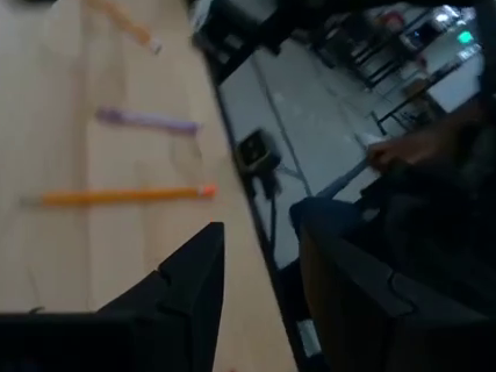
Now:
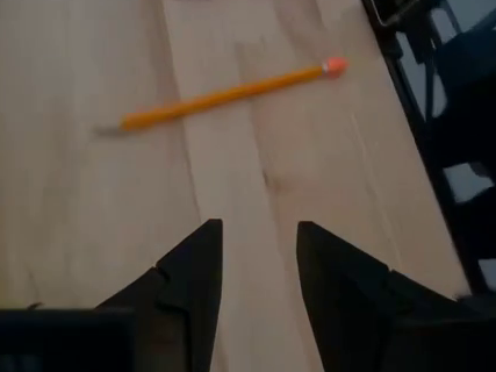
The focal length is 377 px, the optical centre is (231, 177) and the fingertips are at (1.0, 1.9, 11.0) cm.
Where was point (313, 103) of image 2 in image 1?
[188, 213]
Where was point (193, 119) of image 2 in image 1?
[96, 208]
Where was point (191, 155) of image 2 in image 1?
[90, 234]
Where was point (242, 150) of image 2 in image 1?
[130, 237]
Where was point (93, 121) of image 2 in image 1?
[20, 194]
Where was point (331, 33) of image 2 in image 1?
[208, 169]
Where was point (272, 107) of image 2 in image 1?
[157, 210]
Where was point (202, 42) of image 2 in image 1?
[112, 156]
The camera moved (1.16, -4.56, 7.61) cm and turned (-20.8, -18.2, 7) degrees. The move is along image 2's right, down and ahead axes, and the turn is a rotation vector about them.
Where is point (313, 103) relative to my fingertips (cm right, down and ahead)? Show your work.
Match in image 1: (188, 213)
Lens distortion: small
With the camera's turn undone = (188, 213) rotated by (20.8, 18.2, -7) degrees = (307, 70)
Parallax in y = 70 - 103 = -33 px
Pixels from centre = 70 - 177 = -107 px
Depth = (focal length * move down - pixels from centre * move ahead) / parallax = (377 * (-4.56) - (-107) * 7.61) / (-33) = (-1719.12 - (-814.27)) / (-33) = -904.85 / (-33) = 27.4 cm
Right of the camera = (x - centre x) * depth / focal length = (313 - 231) * 27.4 / 377 = 6.0 cm
Down from the camera = (y - centre y) * depth / focal length = (103 - 177) * 27.4 / 377 = -5.4 cm
From the fingertips = (right, down, depth) - fingertips = (6.0, -5.4, 27.4) - (1.0, 1.9, 11.0) = (5.0, -7.3, 16.4) cm
Between the fingers? no
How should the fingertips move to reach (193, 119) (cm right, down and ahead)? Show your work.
Match in image 1: (96, 208)
Lens distortion: small
With the camera's turn undone = (96, 208) rotated by (20.8, 18.2, -7) degrees = (216, 78)
Parallax in y = 78 - 119 = -41 px
Pixels from centre = 78 - 177 = -99 px
Depth = (focal length * move down - pixels from centre * move ahead) / parallax = (377 * (-4.56) - (-99) * 7.61) / (-41) = (-1719.12 - (-753.39)) / (-41) = -965.73 / (-41) = 23.6 cm
Right of the camera = (x - centre x) * depth / focal length = (193 - 231) * 23.6 / 377 = -2.4 cm
Down from the camera = (y - centre y) * depth / focal length = (119 - 177) * 23.6 / 377 = -3.6 cm
From the fingertips = (right, down, depth) - fingertips = (-2.4, -3.6, 23.6) - (1.0, 1.9, 11.0) = (-3.4, -5.5, 12.6) cm
Between the fingers? no
